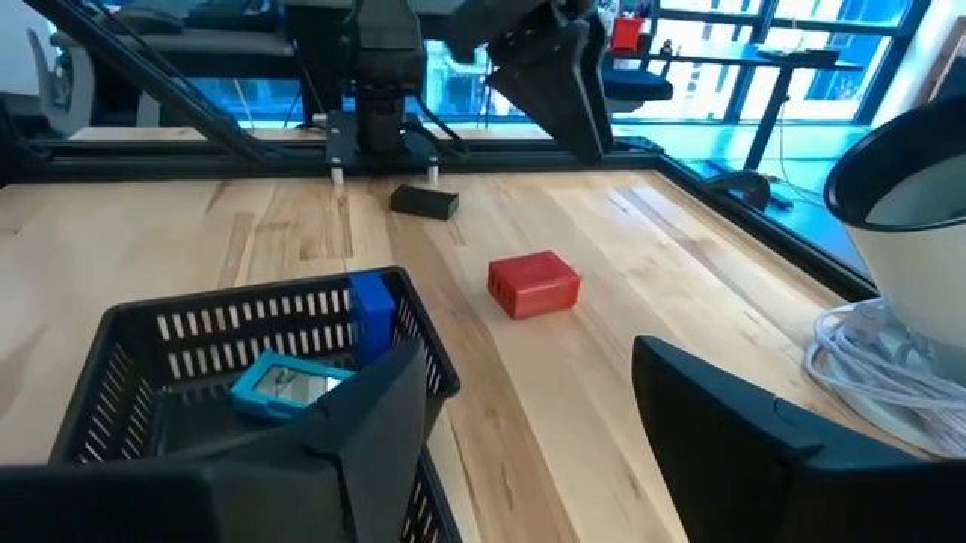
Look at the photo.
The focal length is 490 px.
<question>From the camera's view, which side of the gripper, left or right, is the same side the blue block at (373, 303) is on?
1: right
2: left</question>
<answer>2</answer>
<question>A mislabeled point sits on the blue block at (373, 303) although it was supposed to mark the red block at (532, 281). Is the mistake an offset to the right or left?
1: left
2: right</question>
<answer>1</answer>
